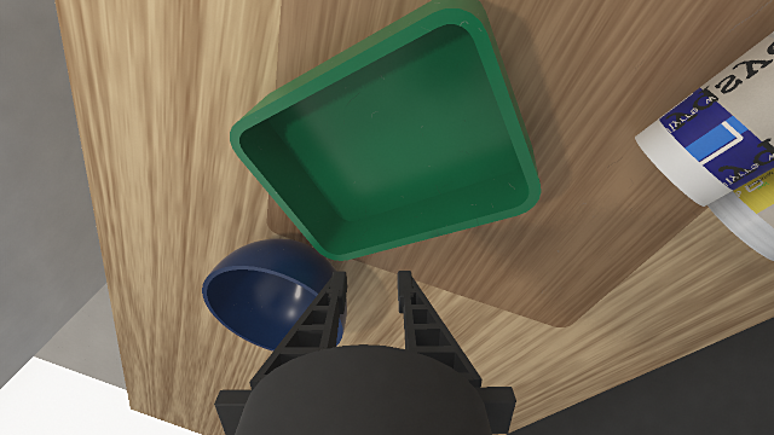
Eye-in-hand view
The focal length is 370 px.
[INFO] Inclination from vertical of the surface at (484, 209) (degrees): 1°
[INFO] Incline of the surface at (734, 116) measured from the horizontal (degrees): 47°
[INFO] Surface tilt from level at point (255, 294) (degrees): 59°
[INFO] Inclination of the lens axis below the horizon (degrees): 48°
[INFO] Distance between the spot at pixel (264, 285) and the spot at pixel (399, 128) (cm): 23.8cm
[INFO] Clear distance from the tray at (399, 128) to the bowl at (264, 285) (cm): 1.6cm
